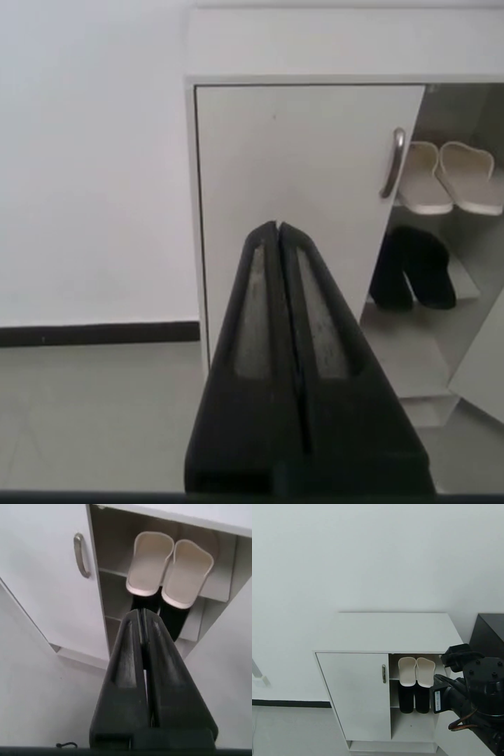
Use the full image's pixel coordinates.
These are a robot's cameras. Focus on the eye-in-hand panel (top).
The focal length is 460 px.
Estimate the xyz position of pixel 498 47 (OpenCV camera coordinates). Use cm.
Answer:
(33.1, -27.7, 62.5)

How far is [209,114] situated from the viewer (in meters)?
0.533

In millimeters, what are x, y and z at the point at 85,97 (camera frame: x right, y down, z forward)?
(-309, -287, 845)

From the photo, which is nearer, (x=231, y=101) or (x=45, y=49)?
(x=231, y=101)

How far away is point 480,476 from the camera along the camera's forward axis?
1076 mm

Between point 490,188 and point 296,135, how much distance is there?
1.331 ft

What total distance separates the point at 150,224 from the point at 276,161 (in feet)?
1.719

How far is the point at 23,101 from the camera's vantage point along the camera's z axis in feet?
2.748

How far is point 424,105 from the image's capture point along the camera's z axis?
911mm

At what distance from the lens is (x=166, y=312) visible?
1.234m

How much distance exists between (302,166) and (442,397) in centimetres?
78.5

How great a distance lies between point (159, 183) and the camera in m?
0.974

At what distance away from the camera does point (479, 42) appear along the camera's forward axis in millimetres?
640

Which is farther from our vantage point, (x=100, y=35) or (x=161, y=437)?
(x=161, y=437)

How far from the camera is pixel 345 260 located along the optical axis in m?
0.727

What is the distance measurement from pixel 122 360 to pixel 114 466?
11.21 inches

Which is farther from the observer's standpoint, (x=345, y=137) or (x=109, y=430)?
(x=109, y=430)
